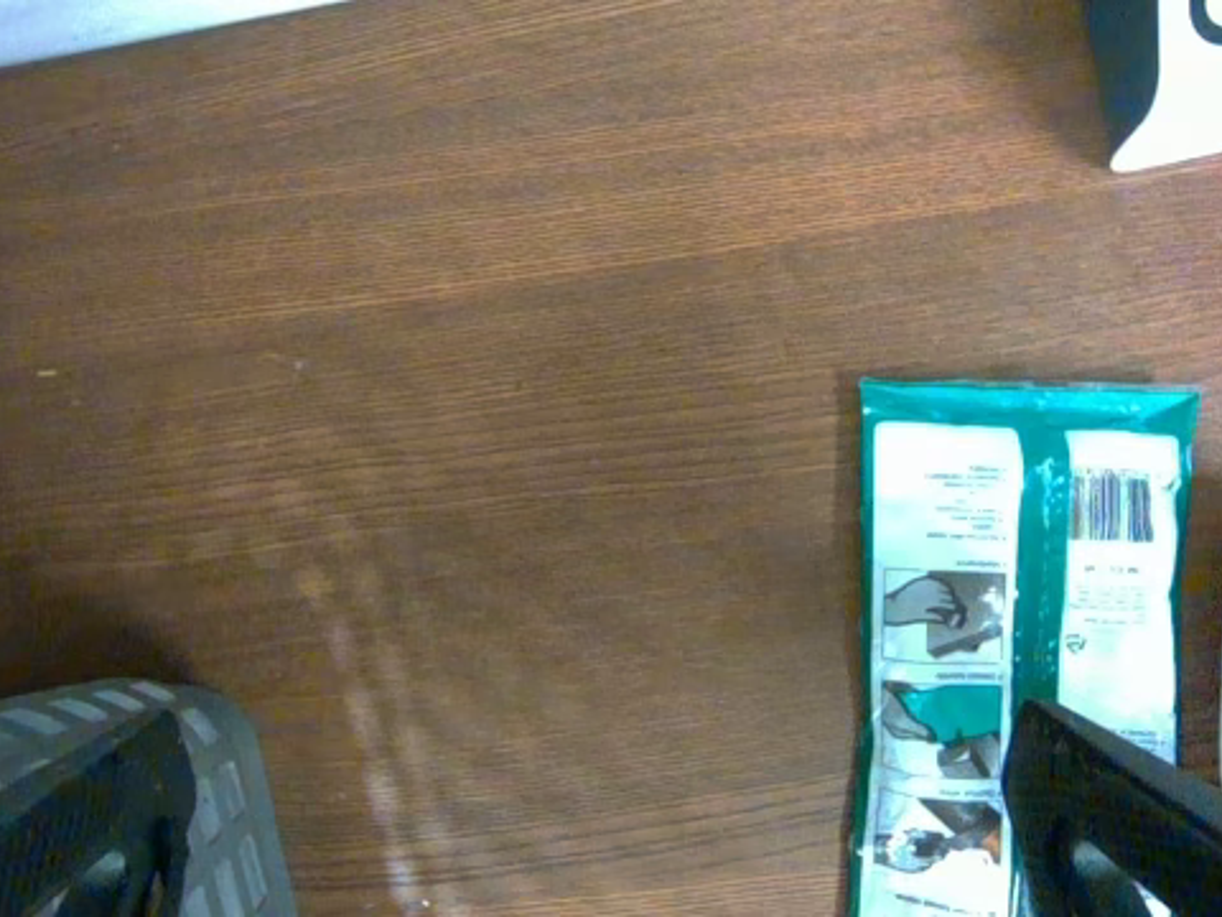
Work out how far the barcode near (1113, 518) is from the camera's viewpoint. In centimetres, please.
34.4 centimetres.
need width of the barcode near (1113, 518)
In centimetres, please.
3.3 centimetres.
